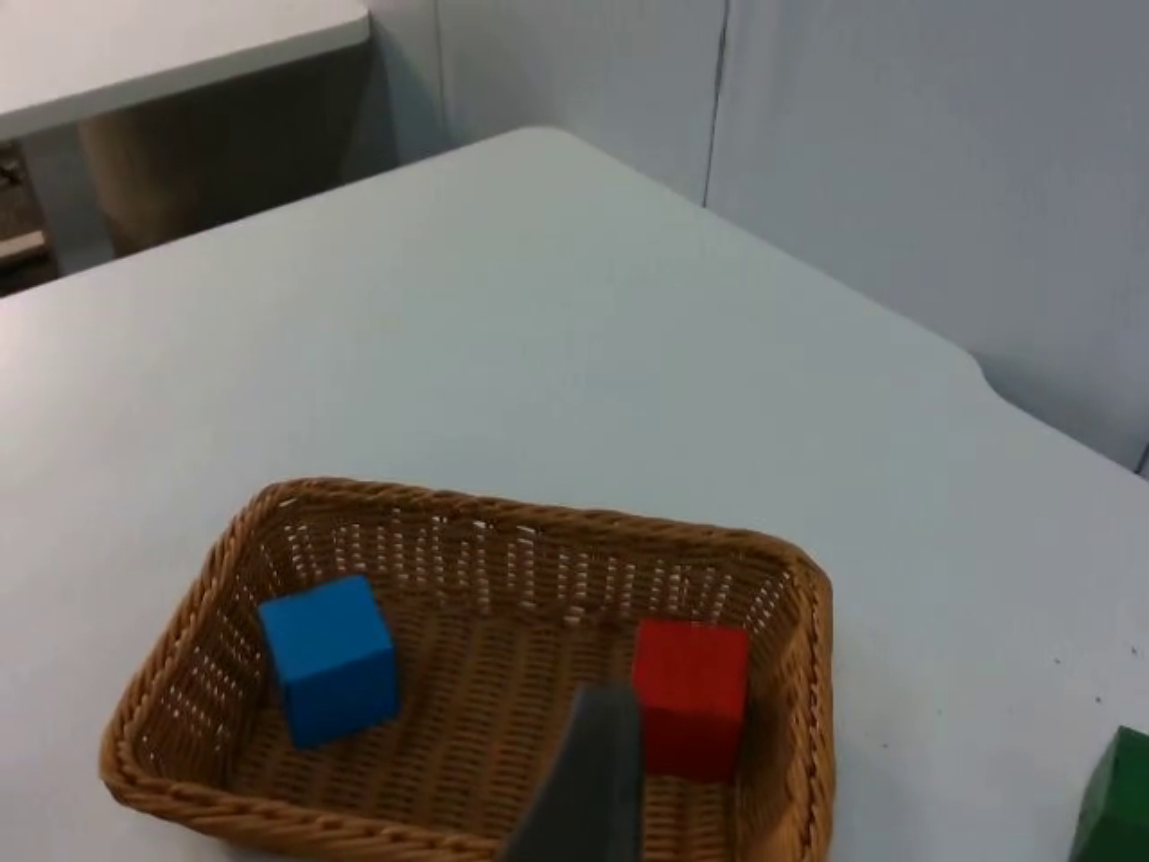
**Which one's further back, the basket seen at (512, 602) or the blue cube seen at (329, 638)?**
basket

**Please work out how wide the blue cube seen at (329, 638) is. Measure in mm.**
50

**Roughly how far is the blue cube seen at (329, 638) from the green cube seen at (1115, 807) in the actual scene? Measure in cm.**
34.0

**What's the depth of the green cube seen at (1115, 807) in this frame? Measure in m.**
0.453

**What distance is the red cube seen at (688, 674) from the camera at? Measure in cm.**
47.9

